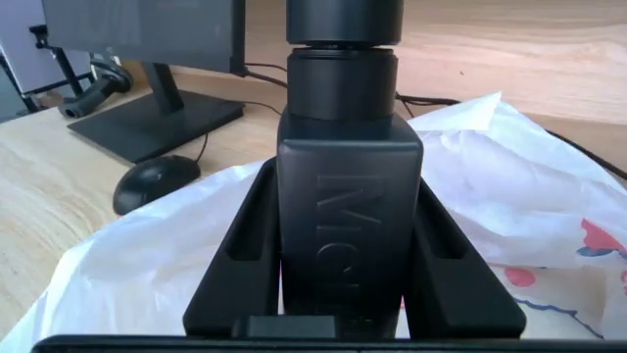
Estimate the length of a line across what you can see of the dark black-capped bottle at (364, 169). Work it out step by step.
Real size ≈ 3.3 cm
Endpoints: (278, 169), (419, 169)
Size in pixels = 419 − 278 = 141 px
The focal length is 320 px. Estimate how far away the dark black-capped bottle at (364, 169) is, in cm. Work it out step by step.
Distance from the camera = focal length × real size / size in pixels = 320 × 3.3 / 141 = 7.5 cm
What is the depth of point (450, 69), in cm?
41.9
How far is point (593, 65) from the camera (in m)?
0.35
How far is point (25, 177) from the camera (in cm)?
37.2
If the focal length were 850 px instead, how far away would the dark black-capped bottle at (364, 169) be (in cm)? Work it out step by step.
Distance from the camera = focal length × real size / size in pixels = 850 × 3.3 / 141 = 19.9 cm
